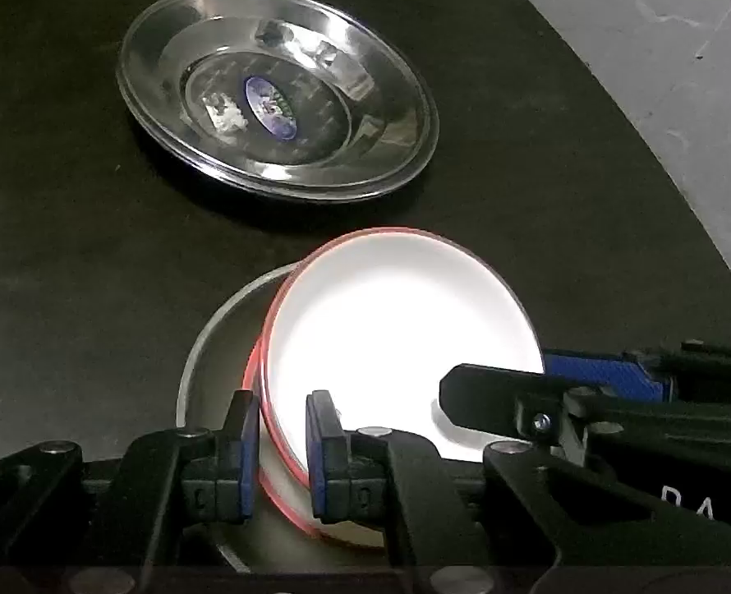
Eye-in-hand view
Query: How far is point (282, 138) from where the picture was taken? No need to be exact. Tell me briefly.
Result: I'd say 12 in.
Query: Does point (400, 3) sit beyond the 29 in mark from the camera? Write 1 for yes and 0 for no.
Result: 0
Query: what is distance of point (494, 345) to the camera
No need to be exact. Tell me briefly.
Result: Roughly 8 in from the viewpoint.
